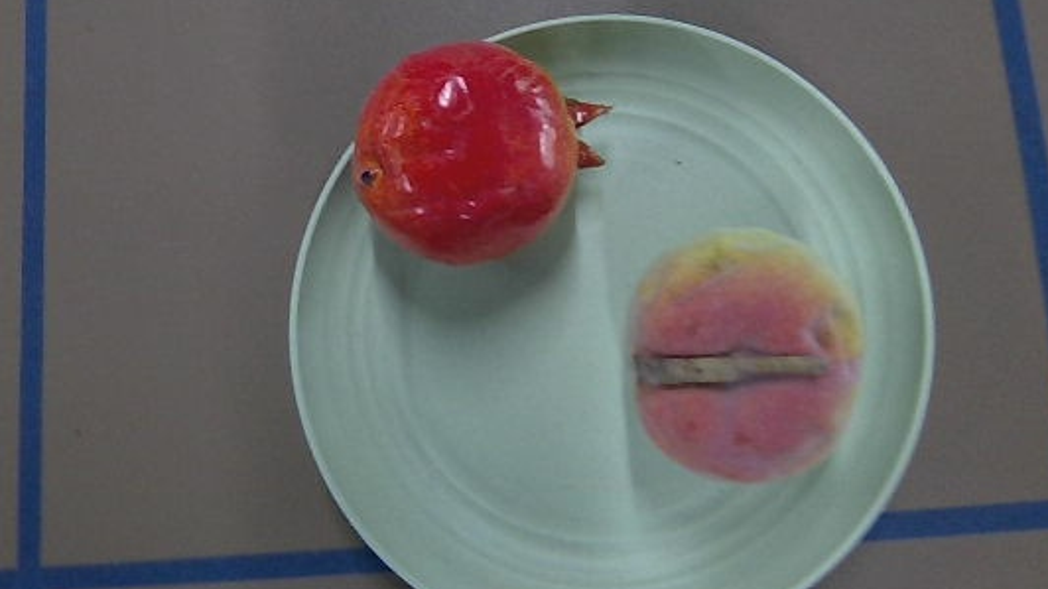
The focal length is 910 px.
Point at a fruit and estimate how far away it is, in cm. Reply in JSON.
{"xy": [469, 152], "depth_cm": 29.2}
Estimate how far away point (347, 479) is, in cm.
33.2
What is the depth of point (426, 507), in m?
0.337
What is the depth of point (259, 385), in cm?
36.6
